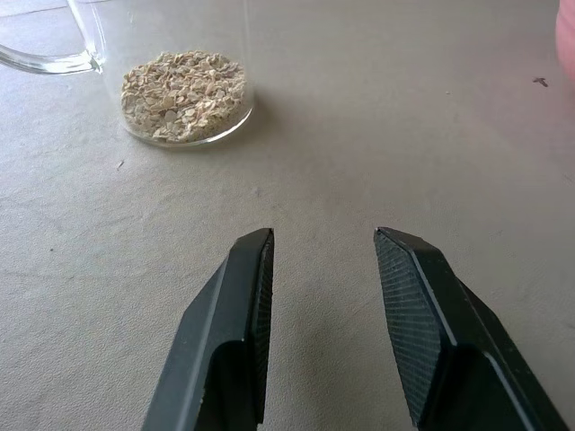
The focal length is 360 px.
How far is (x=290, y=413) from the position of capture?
0.282ft

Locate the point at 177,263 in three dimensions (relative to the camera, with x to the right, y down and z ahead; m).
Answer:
(-0.036, 0.016, 0.115)

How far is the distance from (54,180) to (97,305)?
0.064m

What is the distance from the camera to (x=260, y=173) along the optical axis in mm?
142

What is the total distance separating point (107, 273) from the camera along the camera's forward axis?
11.3 cm

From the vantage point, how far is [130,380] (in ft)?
0.305

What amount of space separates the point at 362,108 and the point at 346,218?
69 mm

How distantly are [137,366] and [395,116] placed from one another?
14.5cm

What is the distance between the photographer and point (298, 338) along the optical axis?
0.097 meters

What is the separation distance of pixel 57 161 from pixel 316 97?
0.119 m

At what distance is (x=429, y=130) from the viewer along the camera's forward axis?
0.159m

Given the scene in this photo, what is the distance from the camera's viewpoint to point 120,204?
0.132 m

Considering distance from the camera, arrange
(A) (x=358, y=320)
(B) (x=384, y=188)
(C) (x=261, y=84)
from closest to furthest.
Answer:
(A) (x=358, y=320), (B) (x=384, y=188), (C) (x=261, y=84)

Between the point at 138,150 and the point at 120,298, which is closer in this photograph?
the point at 120,298

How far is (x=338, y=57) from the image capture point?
0.197 meters

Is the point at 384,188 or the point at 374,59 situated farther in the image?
the point at 374,59

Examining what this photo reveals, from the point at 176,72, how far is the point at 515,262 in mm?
144

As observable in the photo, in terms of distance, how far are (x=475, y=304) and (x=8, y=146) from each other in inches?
7.28

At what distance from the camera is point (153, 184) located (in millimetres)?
138

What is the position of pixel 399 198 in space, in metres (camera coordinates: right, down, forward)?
(0.042, -0.007, 0.133)

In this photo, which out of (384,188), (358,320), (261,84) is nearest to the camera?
(358,320)

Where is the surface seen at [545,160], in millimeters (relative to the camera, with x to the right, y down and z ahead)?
(109, -24, 148)

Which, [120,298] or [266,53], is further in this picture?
[266,53]
